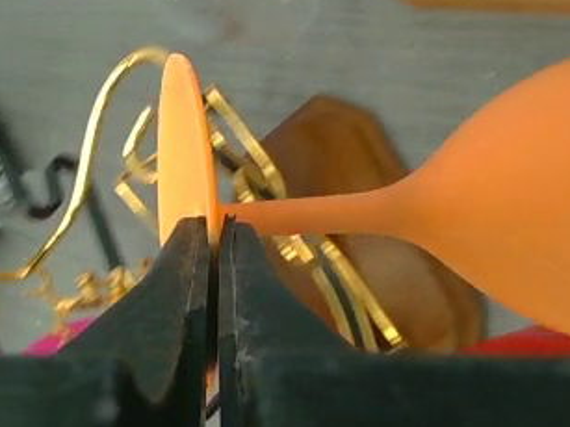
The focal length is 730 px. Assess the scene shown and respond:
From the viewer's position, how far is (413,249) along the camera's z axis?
46.0 cm

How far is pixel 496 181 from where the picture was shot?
0.15 meters

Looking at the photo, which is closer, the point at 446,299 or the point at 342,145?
the point at 446,299

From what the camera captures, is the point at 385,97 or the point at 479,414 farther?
the point at 385,97

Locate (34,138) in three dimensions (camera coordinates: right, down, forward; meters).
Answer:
(-0.259, -0.077, 0.731)

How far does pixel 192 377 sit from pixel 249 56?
51.2cm

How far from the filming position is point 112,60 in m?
0.66

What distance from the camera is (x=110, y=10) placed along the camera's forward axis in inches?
26.37

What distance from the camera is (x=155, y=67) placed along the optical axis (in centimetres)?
63.0

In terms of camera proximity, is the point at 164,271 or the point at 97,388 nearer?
the point at 97,388

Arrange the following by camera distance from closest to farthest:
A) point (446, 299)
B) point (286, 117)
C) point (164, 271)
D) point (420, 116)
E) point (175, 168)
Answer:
1. point (164, 271)
2. point (175, 168)
3. point (446, 299)
4. point (420, 116)
5. point (286, 117)

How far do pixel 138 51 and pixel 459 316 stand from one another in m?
0.37

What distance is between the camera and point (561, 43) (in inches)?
16.83

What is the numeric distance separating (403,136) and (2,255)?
0.47 m

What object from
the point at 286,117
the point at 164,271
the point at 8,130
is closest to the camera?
the point at 164,271

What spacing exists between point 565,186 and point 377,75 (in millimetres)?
360

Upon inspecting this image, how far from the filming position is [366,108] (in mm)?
501

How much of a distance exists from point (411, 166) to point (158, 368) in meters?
0.42

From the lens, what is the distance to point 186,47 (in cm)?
60.8

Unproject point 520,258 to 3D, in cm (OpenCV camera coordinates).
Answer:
(4.8, 0.9, 15.4)

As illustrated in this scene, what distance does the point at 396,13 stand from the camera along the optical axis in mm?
491

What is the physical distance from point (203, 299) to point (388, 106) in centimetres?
40.9

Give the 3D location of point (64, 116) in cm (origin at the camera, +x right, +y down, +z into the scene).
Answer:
(-22.0, -9.7, 70.5)
